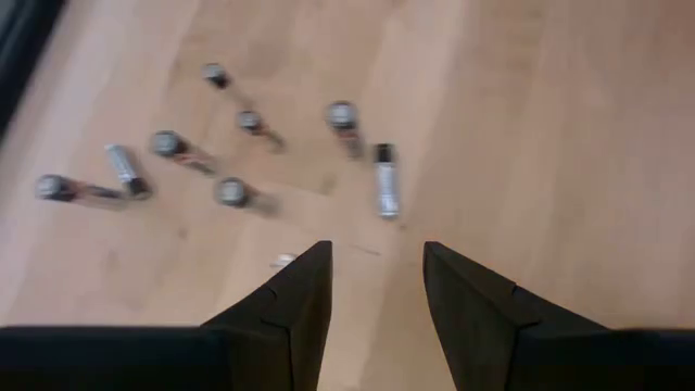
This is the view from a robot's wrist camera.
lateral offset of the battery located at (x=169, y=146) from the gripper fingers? 0.103 meters left or so.
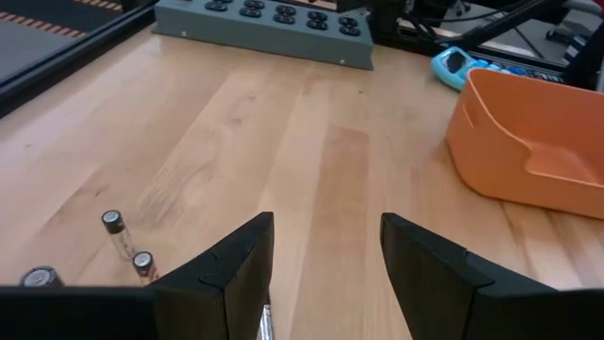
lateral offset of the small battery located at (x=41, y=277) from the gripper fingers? 0.138 meters left or so.
